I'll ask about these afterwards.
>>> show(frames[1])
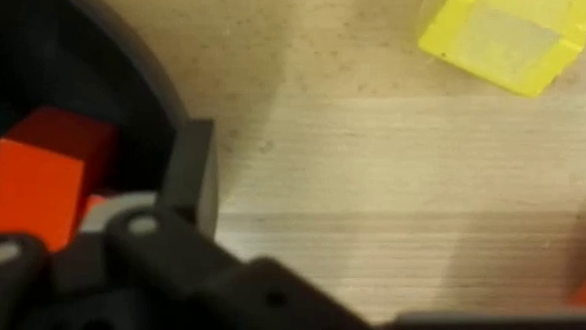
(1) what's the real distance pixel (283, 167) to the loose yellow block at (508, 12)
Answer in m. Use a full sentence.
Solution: The actual distance between pixel (283, 167) and the loose yellow block at (508, 12) is close to 0.101 metres.
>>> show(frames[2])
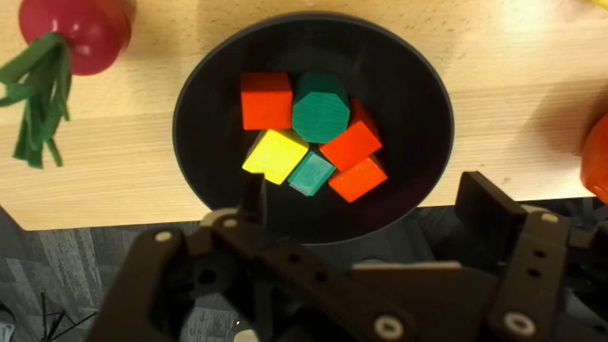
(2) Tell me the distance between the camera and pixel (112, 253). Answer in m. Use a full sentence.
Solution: From the viewpoint of this photo, pixel (112, 253) is 1.832 metres away.
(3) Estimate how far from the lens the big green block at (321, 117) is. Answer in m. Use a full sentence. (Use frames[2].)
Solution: Looking through the camera, the big green block at (321, 117) is about 0.224 metres away.
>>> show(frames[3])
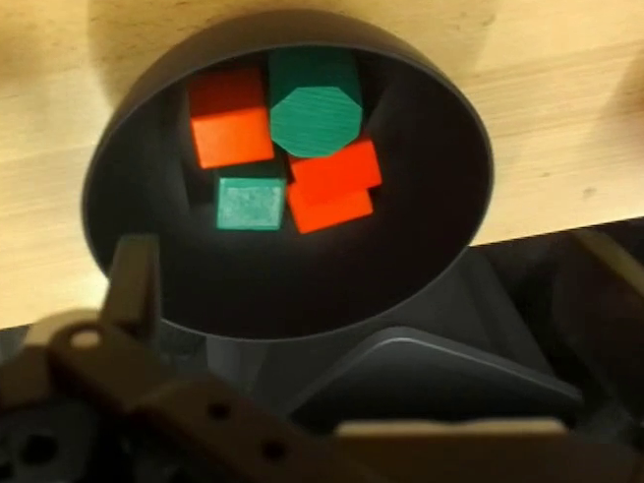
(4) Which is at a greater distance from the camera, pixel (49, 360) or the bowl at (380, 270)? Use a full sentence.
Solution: Of the two, pixel (49, 360) and the bowl at (380, 270), the farther is the bowl at (380, 270).
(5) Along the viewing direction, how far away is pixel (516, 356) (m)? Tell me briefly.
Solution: Measured from the camera, pixel (516, 356) is 1.472 metres away.
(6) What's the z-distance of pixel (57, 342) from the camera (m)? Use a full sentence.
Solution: In this image, the depth of pixel (57, 342) is roughly 0.107 metres.
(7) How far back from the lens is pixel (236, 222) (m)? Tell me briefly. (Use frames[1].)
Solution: The distance from the camera to pixel (236, 222) is 0.274 metres.
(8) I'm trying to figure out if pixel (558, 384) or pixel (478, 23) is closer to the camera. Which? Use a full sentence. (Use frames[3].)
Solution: Of pixel (558, 384) and pixel (478, 23), the camera is closer to pixel (478, 23).
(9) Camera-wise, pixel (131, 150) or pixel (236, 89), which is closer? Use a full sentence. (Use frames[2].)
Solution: Looking at pixel (131, 150) and pixel (236, 89), what sits nearer the lens is pixel (236, 89).
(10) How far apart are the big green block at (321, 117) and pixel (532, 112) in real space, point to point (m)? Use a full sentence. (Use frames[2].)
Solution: A straight line from the big green block at (321, 117) to pixel (532, 112) would be 0.175 metres long.
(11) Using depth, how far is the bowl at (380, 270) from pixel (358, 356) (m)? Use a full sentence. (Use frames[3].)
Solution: Taking depth into account, the bowl at (380, 270) and pixel (358, 356) are 0.961 metres apart.
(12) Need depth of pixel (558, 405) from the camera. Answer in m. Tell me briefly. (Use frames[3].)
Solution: The range from the camera to pixel (558, 405) is 1.497 metres.
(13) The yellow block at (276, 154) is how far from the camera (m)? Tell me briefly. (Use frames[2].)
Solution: The depth of the yellow block at (276, 154) is 0.247 metres.
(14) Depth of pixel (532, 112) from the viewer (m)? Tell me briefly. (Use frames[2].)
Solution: Pixel (532, 112) is at a depth of 0.273 metres.
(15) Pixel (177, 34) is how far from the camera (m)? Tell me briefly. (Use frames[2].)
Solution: Pixel (177, 34) appears at a camera distance of 0.234 metres.
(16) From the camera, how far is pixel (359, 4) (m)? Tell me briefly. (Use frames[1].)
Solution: The camera sees pixel (359, 4) at a depth of 0.241 metres.
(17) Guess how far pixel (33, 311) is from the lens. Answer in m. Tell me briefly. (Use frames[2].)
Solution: The photo places pixel (33, 311) at a depth of 2.211 metres.
